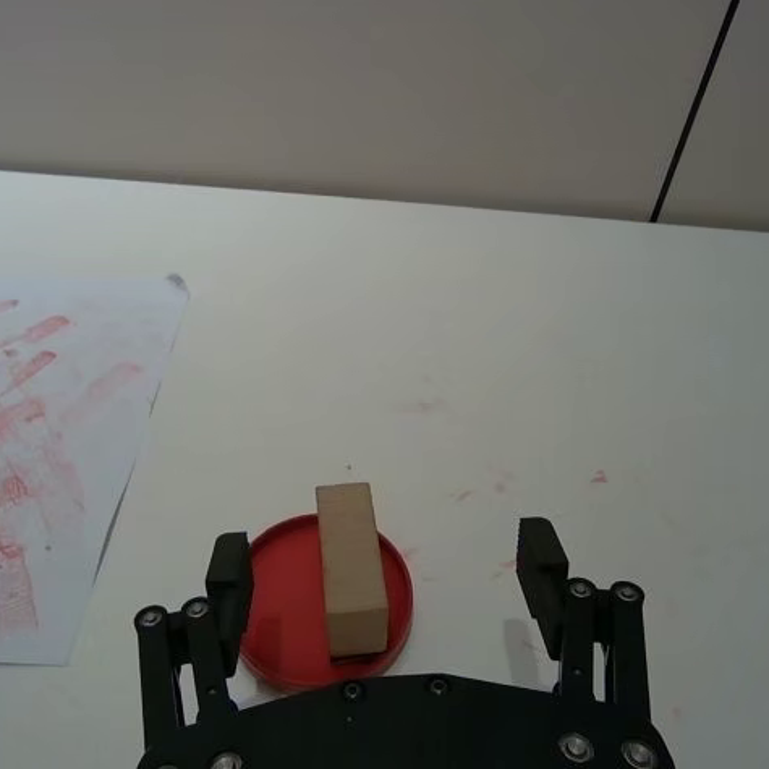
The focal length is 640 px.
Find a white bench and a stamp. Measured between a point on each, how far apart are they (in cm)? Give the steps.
White bench: at (661, 348), depth ≈ 34.6 cm
Stamp: at (350, 565), depth ≈ 19.5 cm
Difference in the image plane ≈ 18.0 cm
Depth difference = 34.6 - 19.5 = 15.1 cm
Distance = sqrt(difference in the image plane^2 + depth difference^2) = sqrt(18.0^2 + 15.1^2) = 23.5 cm
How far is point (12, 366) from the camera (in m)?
0.30
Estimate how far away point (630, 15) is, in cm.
36.0
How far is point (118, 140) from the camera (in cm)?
41.6
